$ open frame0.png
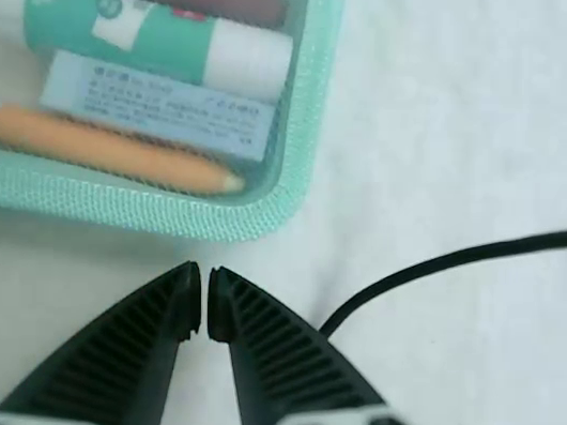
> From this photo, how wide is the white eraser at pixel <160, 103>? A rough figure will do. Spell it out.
twenty-one millimetres
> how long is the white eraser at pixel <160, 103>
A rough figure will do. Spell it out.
seventy-six millimetres
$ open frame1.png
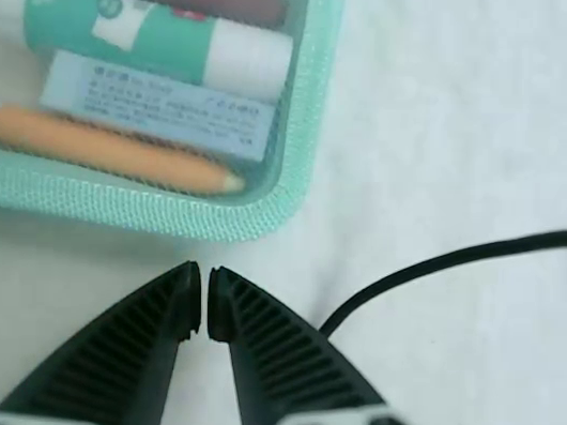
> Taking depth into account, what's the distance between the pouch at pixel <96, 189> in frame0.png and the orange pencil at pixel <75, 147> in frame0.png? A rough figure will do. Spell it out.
twenty-four millimetres
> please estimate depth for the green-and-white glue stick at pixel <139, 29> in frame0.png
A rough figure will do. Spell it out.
one hundred fifty-nine millimetres
